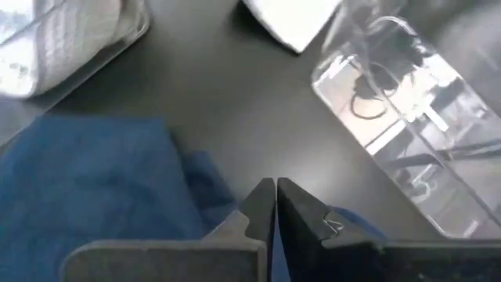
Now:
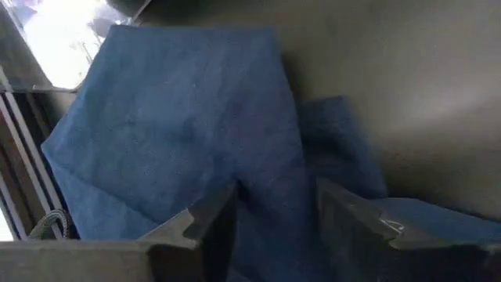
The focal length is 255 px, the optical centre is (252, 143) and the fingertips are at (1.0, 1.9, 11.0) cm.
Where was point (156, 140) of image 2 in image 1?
[88, 183]
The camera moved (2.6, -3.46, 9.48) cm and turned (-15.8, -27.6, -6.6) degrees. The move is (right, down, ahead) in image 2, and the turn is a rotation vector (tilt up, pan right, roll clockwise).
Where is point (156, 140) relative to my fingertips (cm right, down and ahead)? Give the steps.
Match in image 1: (88, 183)
Lens distortion: small
With the camera's turn undone = (88, 183) rotated by (15.8, 27.6, 6.6) degrees = (230, 101)
Shift in x = 230 - 156 = 74 px
Pixels from centre = 230 - 252 = -22 px
Depth = (focal length · move right - pixels from centre · move ahead) / shift = (255 · 2.6 - (-22) · 9.48) / 74 = (663 - (-208.56)) / 74 = 871.56 / 74 = 11.8 cm
Right of the camera = (x - centre x) · depth / focal length = (156 - 252) · 11.8 / 255 = -4.4 cm
Down from the camera = (y - centre y) · depth / focal length = (140 - 143) · 11.8 / 255 = -0.1 cm
Offset = (right, down, depth) - fingertips = (-4.4, -0.1, 11.8) - (1.0, 1.9, 11.0) = (-5.4, -2.0, 0.8) cm
Is that point where the fingertips would close? no
